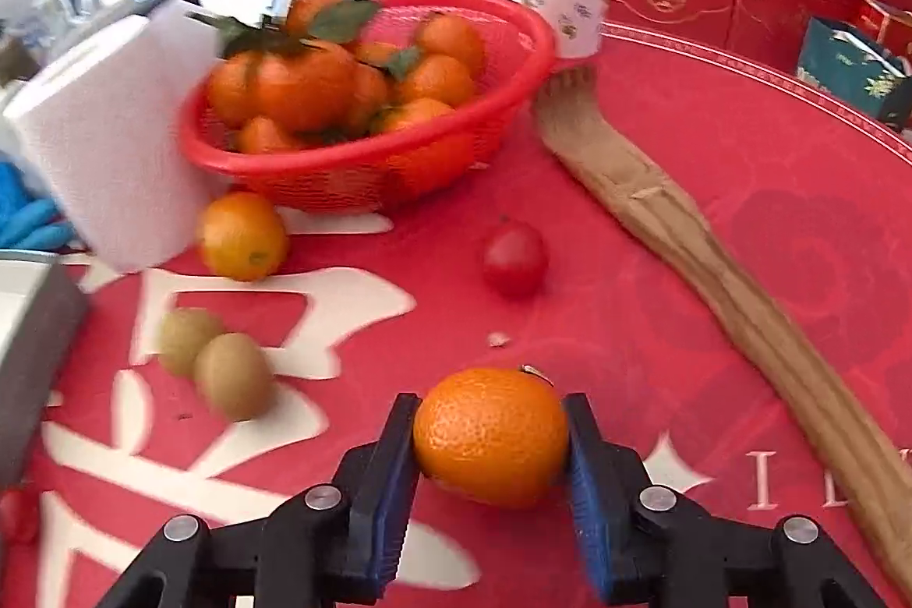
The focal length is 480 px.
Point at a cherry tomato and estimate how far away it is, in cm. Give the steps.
Pixel: (515, 259)
Edges: (507, 298), (522, 222)
Apparent span = sqrt((522 - 507)^2 + (298 - 222)^2) = 77 px
Actual span: about 2.5 cm
Depth = focal length * actual span / apparent span = 480 * 2.5 / 77 = 15.6 cm
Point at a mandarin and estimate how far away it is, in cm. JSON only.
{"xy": [491, 436], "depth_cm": 9.1}
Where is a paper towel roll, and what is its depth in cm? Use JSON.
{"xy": [104, 156], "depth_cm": 14.1}
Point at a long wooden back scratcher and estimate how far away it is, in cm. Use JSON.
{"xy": [760, 311], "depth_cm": 14.3}
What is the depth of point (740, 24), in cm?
100.2
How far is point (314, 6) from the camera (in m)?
0.167
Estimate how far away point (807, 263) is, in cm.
16.5
